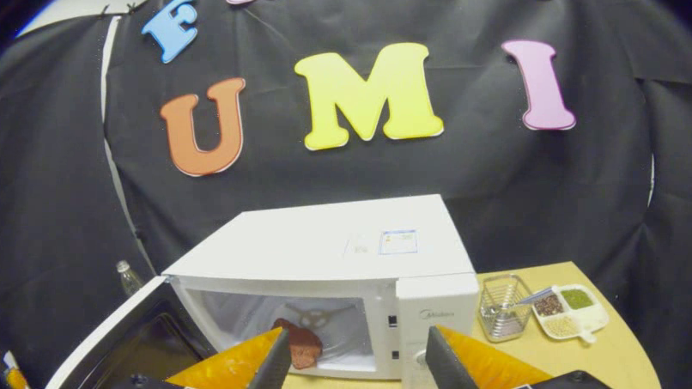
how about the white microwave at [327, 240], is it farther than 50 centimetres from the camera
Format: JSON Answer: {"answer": false}
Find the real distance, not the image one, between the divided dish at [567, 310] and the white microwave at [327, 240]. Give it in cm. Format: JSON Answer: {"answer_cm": 47.5}
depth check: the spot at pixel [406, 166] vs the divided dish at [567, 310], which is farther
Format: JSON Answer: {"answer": "spot at pixel [406, 166]"}
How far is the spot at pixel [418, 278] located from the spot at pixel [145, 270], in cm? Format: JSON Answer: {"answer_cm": 86.0}
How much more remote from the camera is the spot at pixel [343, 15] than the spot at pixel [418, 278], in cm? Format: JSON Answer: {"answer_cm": 39.4}
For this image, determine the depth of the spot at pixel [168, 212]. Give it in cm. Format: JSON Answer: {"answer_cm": 75.1}
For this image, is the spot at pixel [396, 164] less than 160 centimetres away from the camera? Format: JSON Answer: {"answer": true}
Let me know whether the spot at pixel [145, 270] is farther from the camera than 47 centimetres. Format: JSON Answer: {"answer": true}
